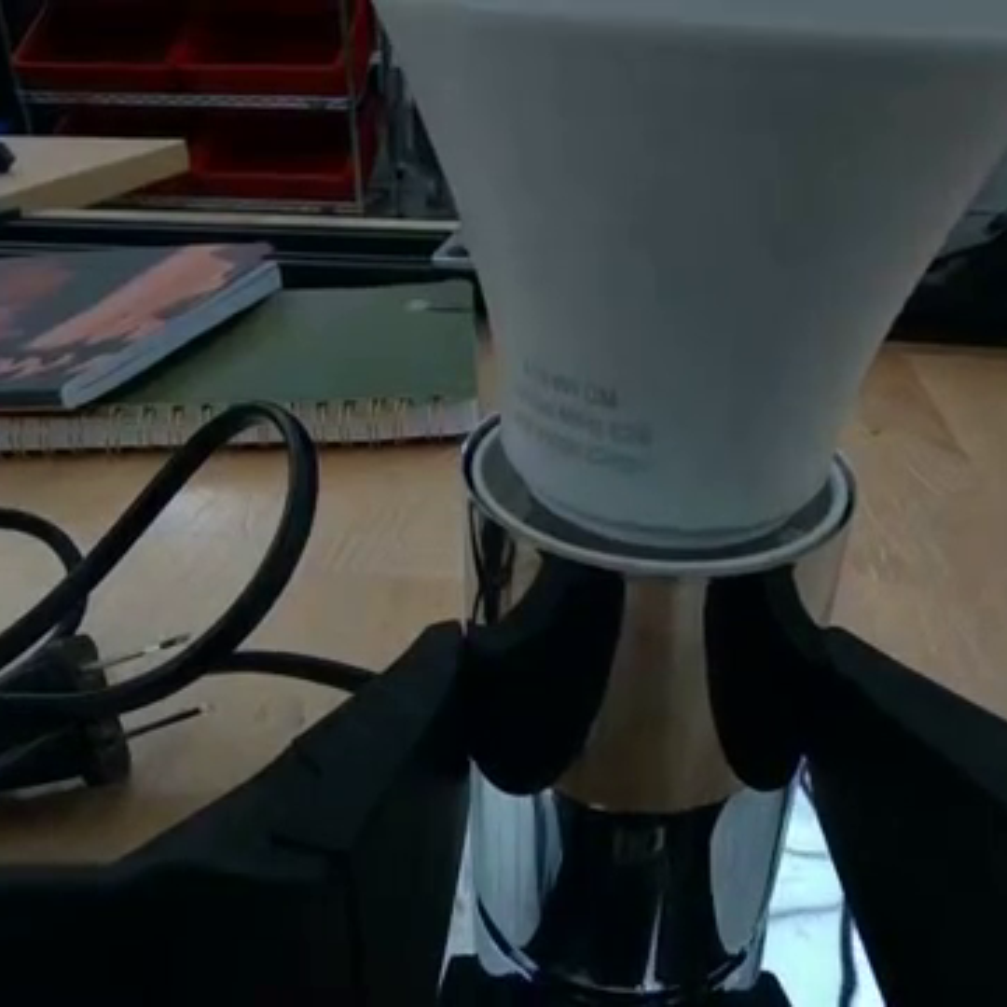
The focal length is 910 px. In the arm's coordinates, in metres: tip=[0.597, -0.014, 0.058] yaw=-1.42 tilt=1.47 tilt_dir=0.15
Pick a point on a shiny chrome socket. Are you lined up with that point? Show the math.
Shiny chrome socket: pixel (630, 686)
Spot straight below the gripper: (608, 982)
Gap right in the picture ≈ -0.002 m
Gap up in the picture ≈ -0.021 m (measured parallel to the ground, though from here the point appears above the landing spot)
Picture right, in the arm's axes = (cos(yaw), sin(yaw)) = (cos(-1.42), sin(-1.42)) = (0.150, -0.989)
Picture up, in the arm's axes = (-sin(yaw), cos(yaw)) = (0.989, 0.150)
Move = gap right × picture right + gap up × picture up = -0.002 × (0.150, -0.989) + (-0.021) × (0.989, 0.150) = (-0.021, -0.001) m
Target = tip + move = (0.597, -0.014) + (-0.021, -0.001) = (0.576, -0.015) m
Distance to move = √((-0.021)² + (-0.001)²) = 0.021 m
Lined up (within 0.02 m)? 0.021 ≥ 0.02, so no
